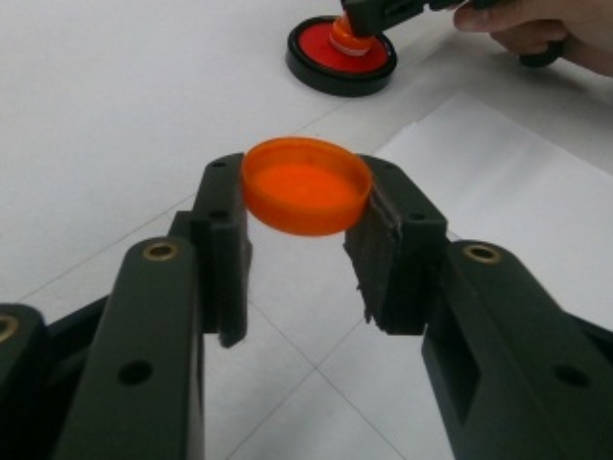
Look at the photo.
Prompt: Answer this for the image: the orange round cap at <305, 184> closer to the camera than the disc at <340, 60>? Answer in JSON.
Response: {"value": true}

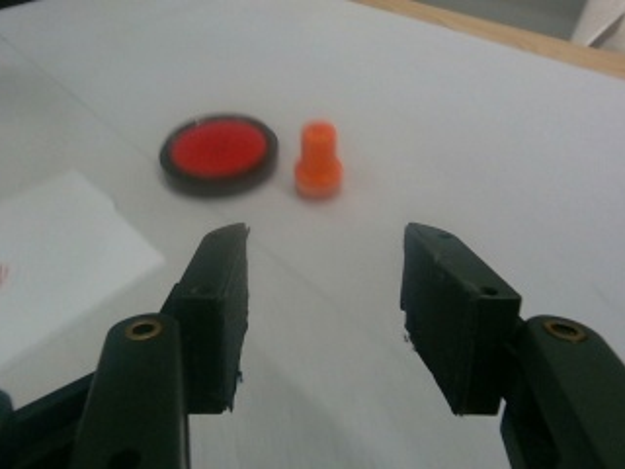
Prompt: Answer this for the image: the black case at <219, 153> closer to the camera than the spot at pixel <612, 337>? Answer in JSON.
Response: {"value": false}

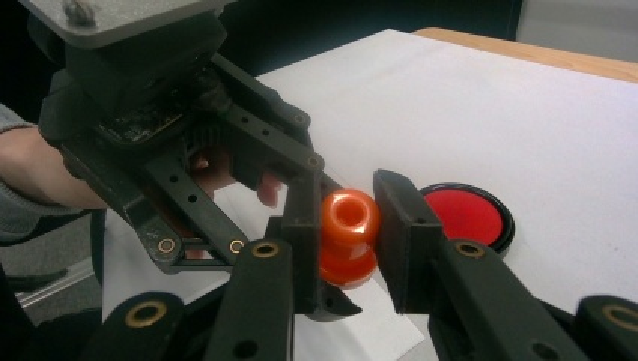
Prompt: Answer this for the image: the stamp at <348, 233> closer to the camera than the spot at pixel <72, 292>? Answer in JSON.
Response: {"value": true}

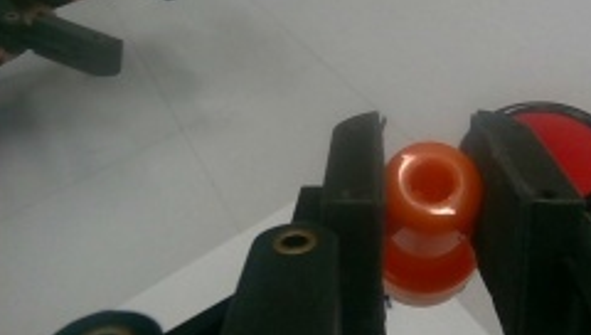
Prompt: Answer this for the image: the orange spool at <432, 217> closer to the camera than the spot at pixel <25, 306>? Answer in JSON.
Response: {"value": true}

